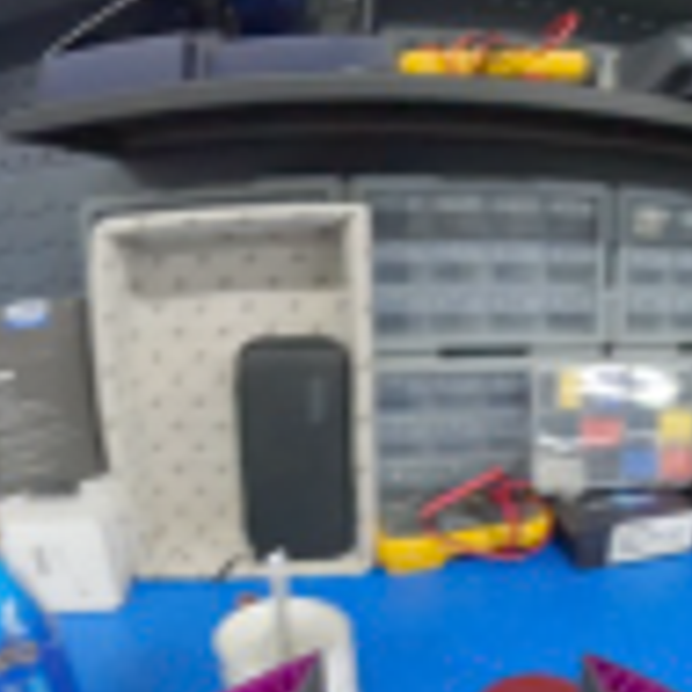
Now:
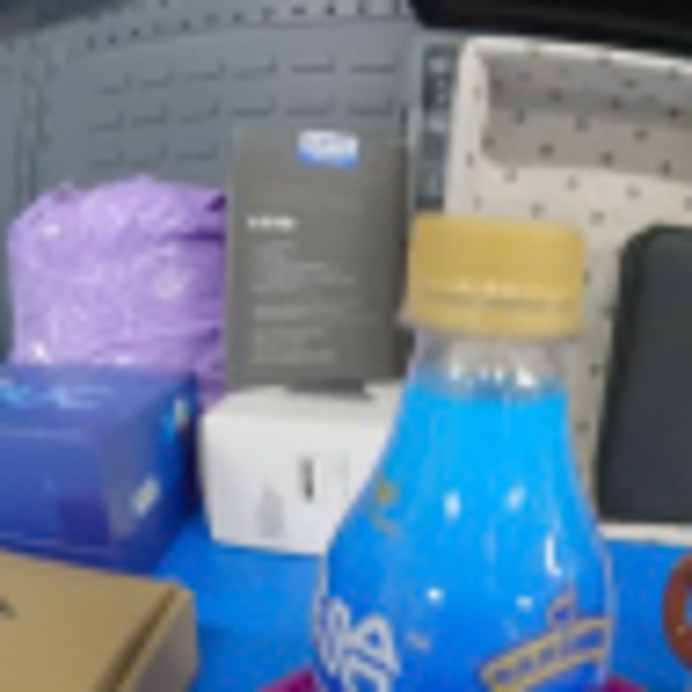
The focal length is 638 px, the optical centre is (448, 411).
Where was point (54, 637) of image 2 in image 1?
out of view
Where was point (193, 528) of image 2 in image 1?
out of view
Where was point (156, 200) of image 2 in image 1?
out of view
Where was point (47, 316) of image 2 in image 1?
out of view
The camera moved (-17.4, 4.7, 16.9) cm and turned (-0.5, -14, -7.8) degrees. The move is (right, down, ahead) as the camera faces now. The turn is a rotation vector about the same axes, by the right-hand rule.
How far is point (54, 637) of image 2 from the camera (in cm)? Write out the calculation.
Match in image 1: out of view, so can't triangulate
Depth: about 20.9 cm
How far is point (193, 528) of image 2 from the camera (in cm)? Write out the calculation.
Match in image 1: out of view, so can't triangulate
Depth: about 43.5 cm
